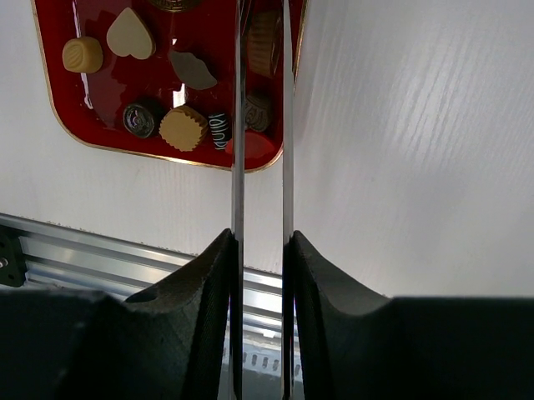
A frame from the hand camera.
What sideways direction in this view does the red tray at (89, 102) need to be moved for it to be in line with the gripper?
right
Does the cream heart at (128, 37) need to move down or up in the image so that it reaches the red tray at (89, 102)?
down
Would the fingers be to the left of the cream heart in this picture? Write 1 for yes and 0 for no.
0
